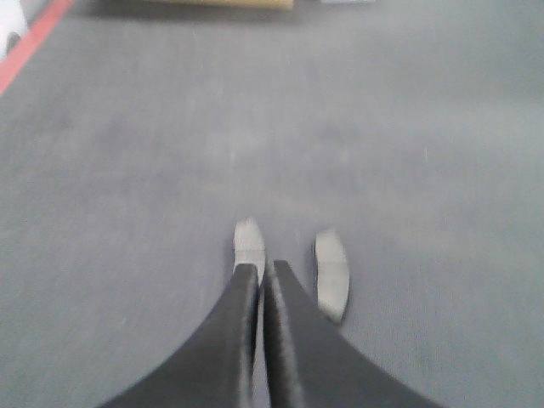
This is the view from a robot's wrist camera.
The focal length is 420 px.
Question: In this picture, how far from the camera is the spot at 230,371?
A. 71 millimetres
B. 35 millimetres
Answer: A. 71 millimetres

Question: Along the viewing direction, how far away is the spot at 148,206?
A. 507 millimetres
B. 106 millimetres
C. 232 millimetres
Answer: A. 507 millimetres

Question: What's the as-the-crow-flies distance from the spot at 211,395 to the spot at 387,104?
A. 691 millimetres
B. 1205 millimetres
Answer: A. 691 millimetres

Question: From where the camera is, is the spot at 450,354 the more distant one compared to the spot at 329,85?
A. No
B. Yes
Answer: A. No

